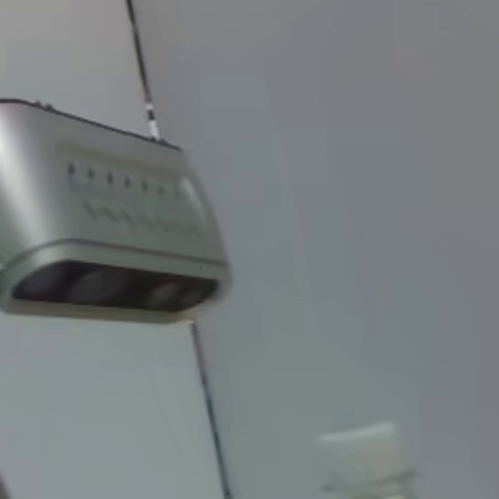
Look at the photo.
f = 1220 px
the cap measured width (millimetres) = 27
